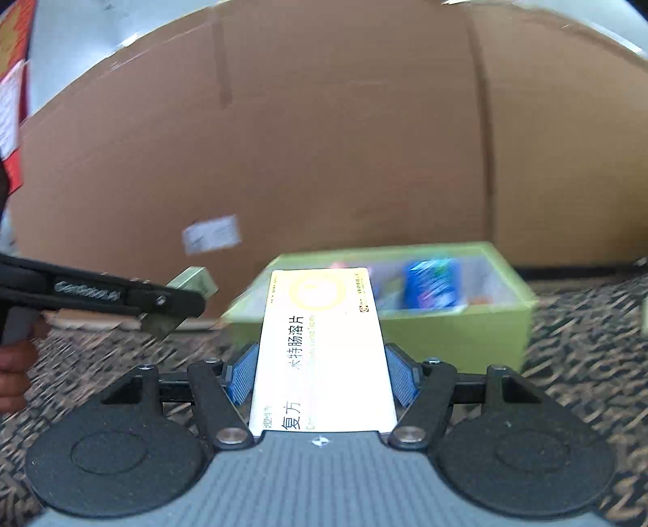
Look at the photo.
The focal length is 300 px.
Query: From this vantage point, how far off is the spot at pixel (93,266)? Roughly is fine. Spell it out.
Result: Forty-eight centimetres.
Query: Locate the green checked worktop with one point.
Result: Not in frame.
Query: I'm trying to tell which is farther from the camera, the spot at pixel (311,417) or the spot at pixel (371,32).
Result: The spot at pixel (371,32).
